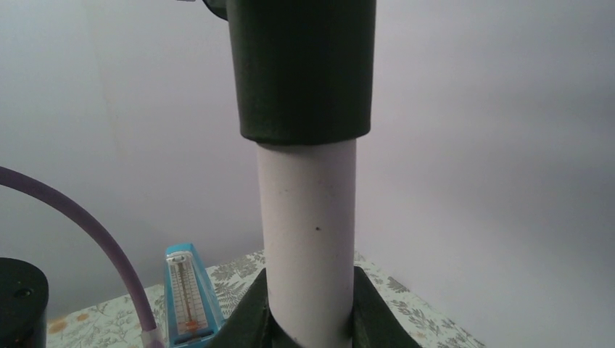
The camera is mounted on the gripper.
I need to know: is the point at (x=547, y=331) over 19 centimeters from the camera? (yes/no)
yes

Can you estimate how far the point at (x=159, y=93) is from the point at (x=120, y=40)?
12 centimeters

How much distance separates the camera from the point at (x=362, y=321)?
6 centimeters

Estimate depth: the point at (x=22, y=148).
57 centimeters

